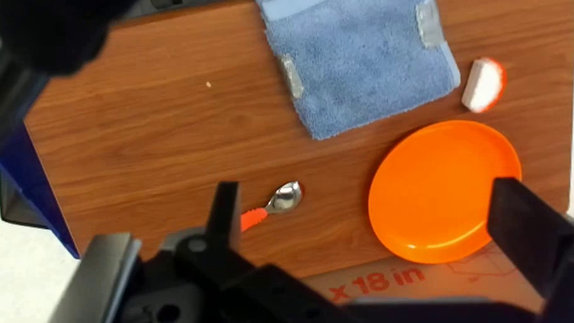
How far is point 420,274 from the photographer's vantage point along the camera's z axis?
54.2cm

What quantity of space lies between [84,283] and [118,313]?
13mm

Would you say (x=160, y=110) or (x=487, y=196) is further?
(x=487, y=196)

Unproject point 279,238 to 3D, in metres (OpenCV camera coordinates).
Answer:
(-0.009, 0.091, 0.553)

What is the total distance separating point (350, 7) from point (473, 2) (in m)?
0.138

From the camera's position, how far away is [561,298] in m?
0.090

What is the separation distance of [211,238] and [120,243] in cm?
2.2

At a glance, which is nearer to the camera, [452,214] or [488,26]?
[488,26]

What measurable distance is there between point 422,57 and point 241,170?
0.738ft

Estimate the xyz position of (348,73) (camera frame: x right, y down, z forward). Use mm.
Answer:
(62, -87, 456)

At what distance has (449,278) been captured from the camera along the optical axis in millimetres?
528

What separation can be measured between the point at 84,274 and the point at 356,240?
487 mm

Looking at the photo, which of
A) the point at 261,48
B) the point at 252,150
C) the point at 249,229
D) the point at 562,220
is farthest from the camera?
the point at 249,229

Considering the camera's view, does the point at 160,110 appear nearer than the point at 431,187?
Yes

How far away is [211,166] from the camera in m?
0.507

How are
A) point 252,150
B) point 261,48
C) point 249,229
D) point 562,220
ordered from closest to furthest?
point 562,220 → point 261,48 → point 252,150 → point 249,229

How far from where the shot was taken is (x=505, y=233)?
6.04 inches

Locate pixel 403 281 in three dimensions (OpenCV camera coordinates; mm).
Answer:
(134, 138, 539)

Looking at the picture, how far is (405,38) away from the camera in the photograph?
46.0cm

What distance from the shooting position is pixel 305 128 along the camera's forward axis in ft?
1.643

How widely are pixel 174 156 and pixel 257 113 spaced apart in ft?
0.333

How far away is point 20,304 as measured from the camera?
4.571ft

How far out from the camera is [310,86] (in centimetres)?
45.8
